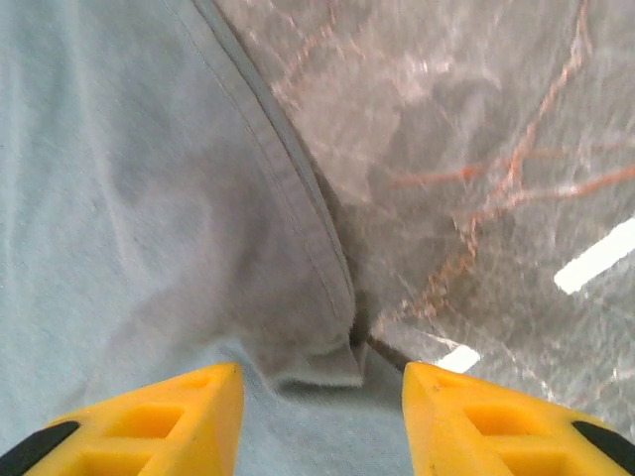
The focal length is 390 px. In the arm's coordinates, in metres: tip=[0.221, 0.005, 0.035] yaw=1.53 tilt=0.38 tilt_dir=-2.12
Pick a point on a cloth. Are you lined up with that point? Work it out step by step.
Cloth: at (169, 237)
Going straight down, the gripper lands at: (346, 339)
Error right in the image: about -0.060 m
Error up in the image: about 0.026 m
Image right, in the arm's axes = (cos(yaw), sin(yaw)) = (cos(1.53), sin(1.53)) = (0.041, 0.999)
Image up, in the arm's axes = (-sin(yaw), cos(yaw)) = (-0.999, 0.041)
Move = error right * image right + error up * image up = -0.060 * (0.041, 0.999) + 0.026 * (-0.999, 0.041) = (-0.028, -0.059) m
New position = tip + move = (0.221, 0.005) + (-0.028, -0.059) = (0.193, -0.054) m
Distance to move = sqrt((-0.028)^2 + (-0.059)^2) = 0.065 m
Lined up (within 0.02 m)? 0.065 >= 0.02, so no
